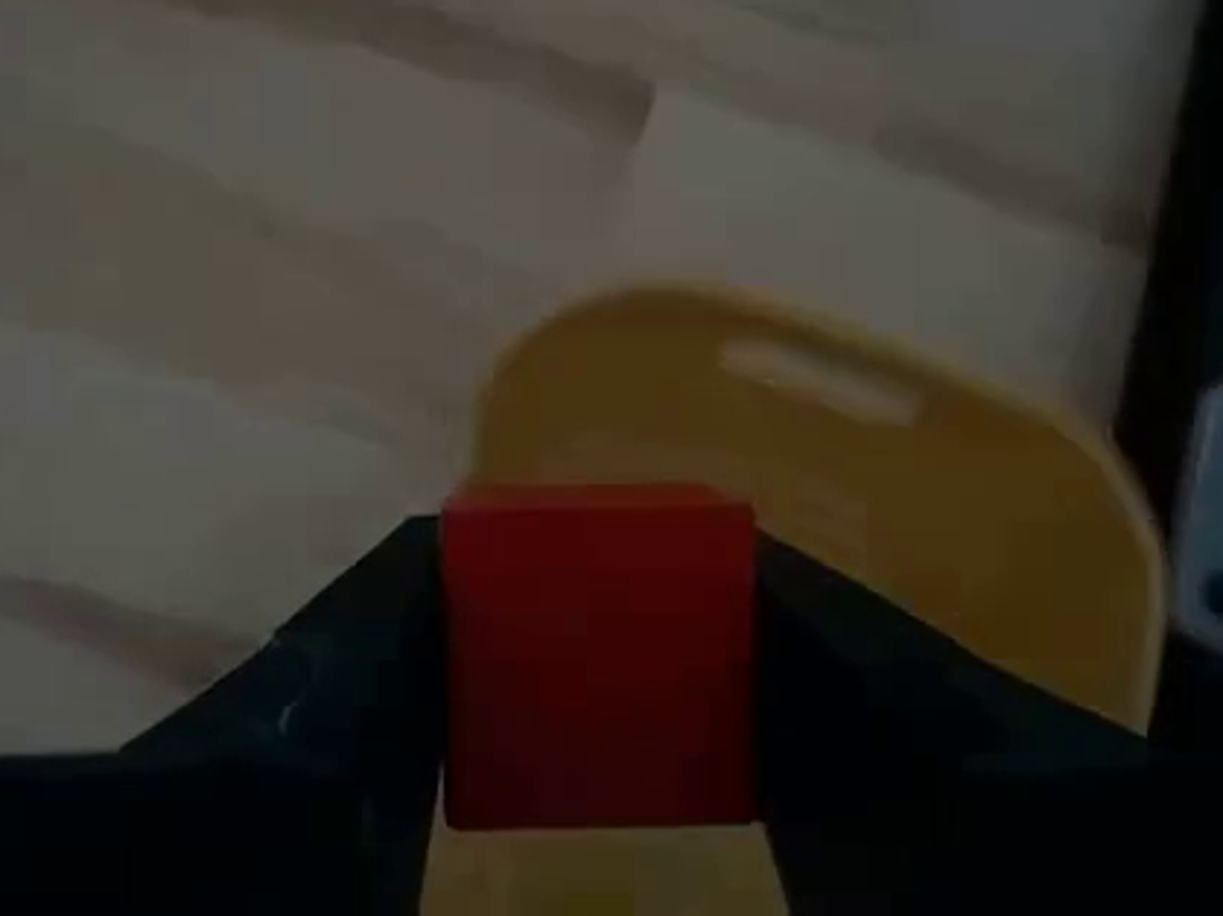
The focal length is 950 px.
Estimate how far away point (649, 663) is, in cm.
8.5
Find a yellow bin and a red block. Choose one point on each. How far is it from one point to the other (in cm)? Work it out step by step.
Yellow bin: at (842, 476), depth ~ 17.1 cm
Red block: at (599, 651), depth ~ 8.5 cm
Difference across the image ~ 5.3 cm
Depth difference = 17.1 - 8.5 = 8.6 cm
Straight-line distance = sqrt(difference across the image**2 + depth difference**2) = sqrt(5.3**2 + 8.6**2) = 10.1 cm
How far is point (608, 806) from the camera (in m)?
0.085
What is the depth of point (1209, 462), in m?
0.179
